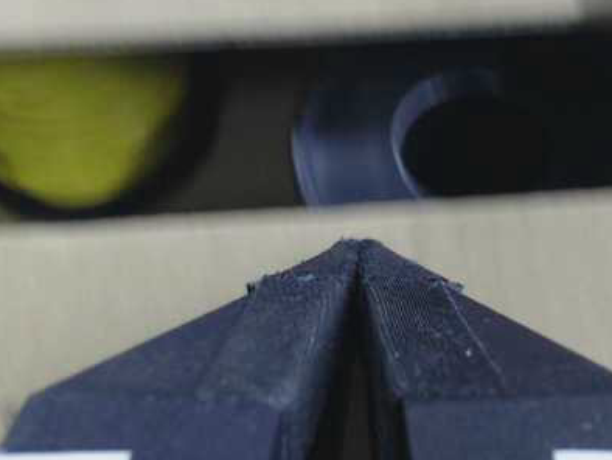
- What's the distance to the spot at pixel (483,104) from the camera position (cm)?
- I'd estimate 20 cm.
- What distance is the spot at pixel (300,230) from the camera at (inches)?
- Its depth is about 7 in.
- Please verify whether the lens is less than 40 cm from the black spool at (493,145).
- Yes
